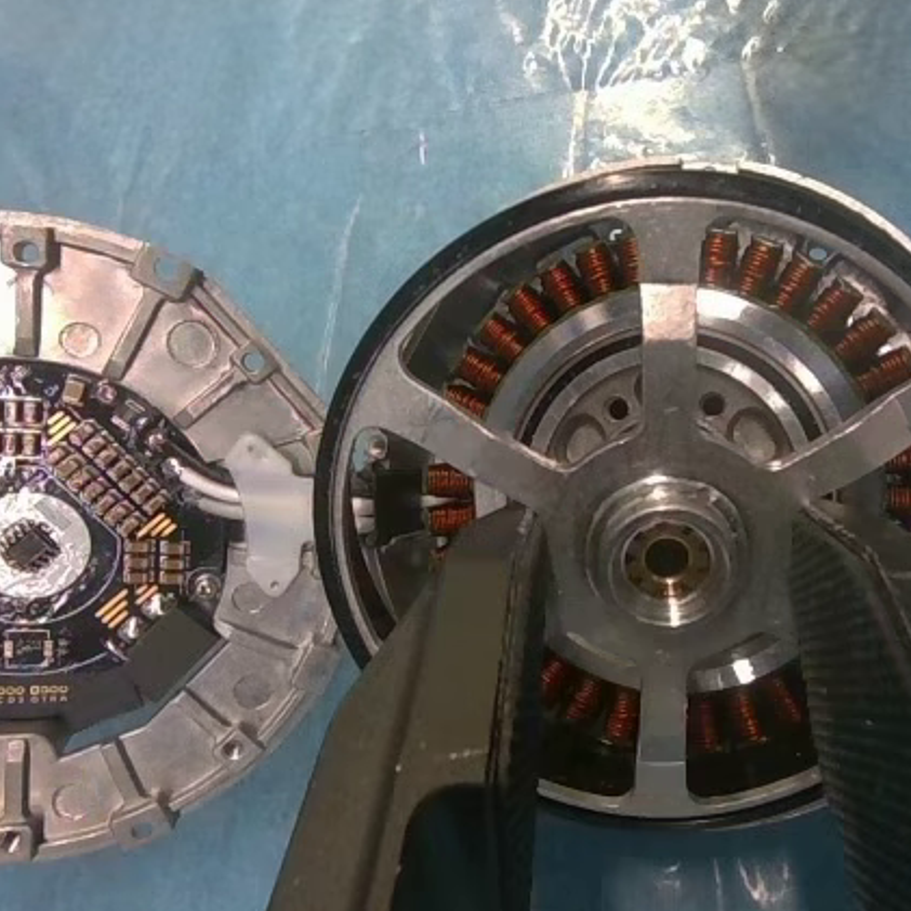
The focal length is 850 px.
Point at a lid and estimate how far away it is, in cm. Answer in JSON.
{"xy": [59, 574], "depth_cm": 12.4}
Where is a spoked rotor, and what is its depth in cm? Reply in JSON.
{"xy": [674, 427], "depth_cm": 10.1}
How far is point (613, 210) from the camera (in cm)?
10.3
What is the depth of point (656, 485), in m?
0.101
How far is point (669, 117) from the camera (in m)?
0.224
